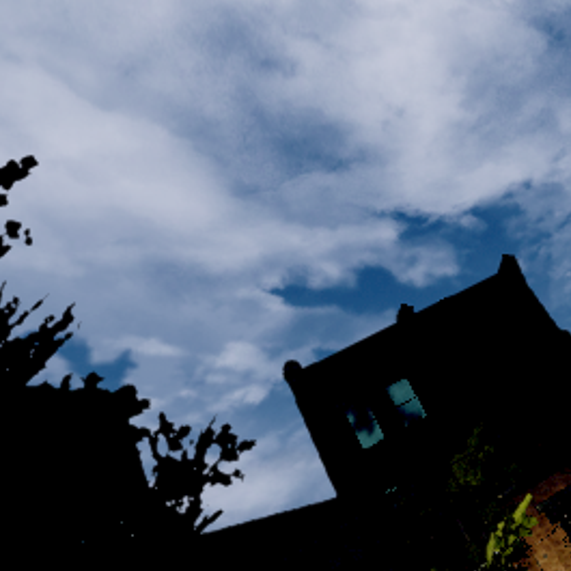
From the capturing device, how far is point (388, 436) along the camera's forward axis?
26.6 meters

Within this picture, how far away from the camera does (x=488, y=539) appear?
66.1ft

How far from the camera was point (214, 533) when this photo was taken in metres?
21.0

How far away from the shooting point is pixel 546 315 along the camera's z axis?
89.8 feet

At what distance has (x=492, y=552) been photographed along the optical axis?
19608 millimetres

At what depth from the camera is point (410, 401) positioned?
2718cm

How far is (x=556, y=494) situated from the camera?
24082mm
